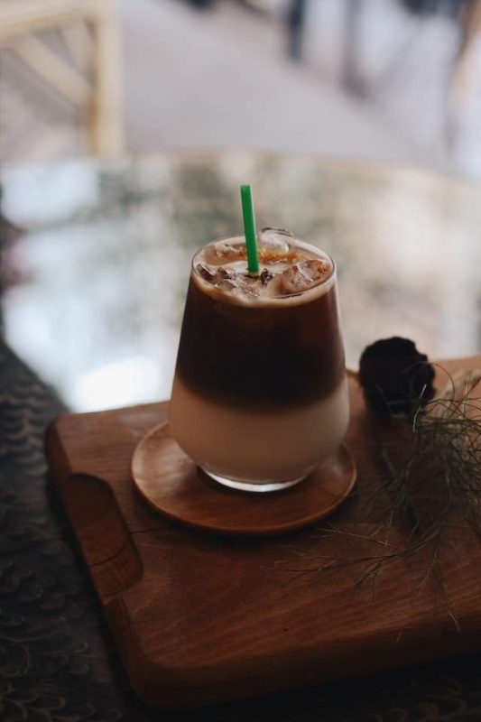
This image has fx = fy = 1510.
- Could you work out the distance between the ice cube at pixel (302, 276) and the round wooden coaster at pixel (231, 504) in centimetres? Number only.
= 11.7
- Could you work out the distance between the green straw at pixel (249, 229) and the layered coffee drink at pixel (260, 364) in centimetres? Number only.
= 6.3
- Could you work out the distance between the point at (336, 583) and the point at (53, 404) in centimetres? Number only.
= 23.0
- Could you work out the distance between the point at (448, 599) and the point at (383, 293) in centimetres? Number only.
= 32.4
- i need the depth for the layered coffee drink at pixel (260, 364)
(in centimetres) Number only.
= 70.2
